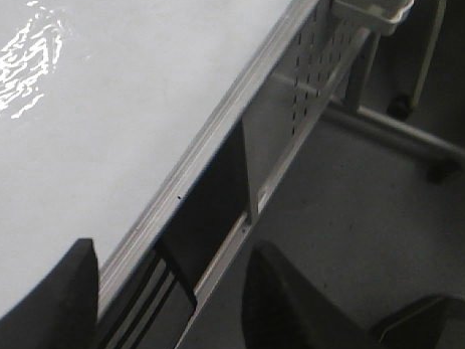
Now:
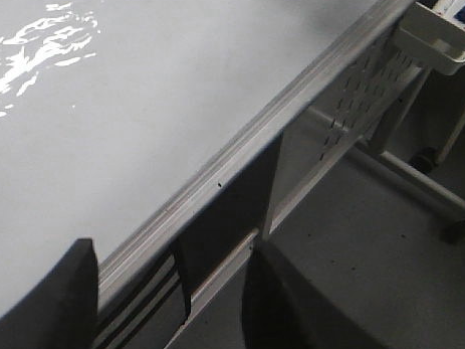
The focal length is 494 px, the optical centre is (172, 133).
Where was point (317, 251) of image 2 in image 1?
[314, 216]
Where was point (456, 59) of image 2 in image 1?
[392, 20]
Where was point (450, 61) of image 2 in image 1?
[386, 23]
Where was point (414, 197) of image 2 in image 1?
[396, 146]
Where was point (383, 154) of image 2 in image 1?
[358, 110]
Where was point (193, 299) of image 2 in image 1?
[196, 290]
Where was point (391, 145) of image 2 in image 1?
[365, 99]
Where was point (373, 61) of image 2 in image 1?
[318, 35]
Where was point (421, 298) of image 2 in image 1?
[419, 240]
